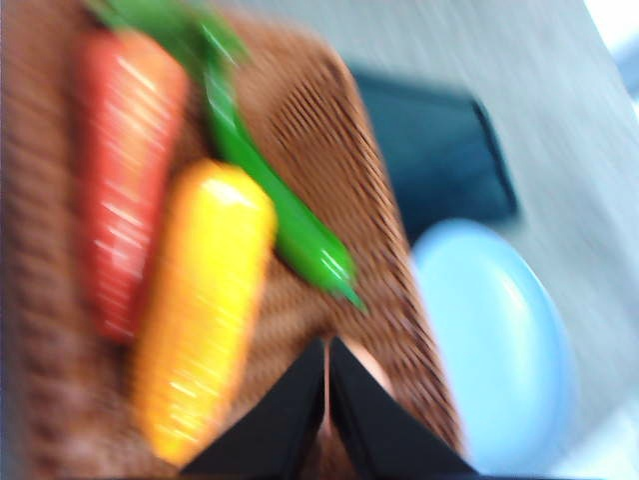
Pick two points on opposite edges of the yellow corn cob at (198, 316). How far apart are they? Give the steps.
Actual span ≈ 13.6 cm
Edge pixels: (165, 459), (233, 167)
Apparent span = sqrt((233 - 165)^2 + (459 - 167)^2) = 300 px
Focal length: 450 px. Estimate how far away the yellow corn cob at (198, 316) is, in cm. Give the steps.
Depth = focal length * actual span / apparent span = 450 * 13.6 / 300 = 20.4 cm
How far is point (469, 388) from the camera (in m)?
0.36
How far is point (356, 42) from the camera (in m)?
0.43
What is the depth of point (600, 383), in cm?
47.8
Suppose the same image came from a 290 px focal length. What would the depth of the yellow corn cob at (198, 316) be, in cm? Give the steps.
Depth = focal length * actual span / apparent span = 290 * 13.6 / 300 = 13.1 cm
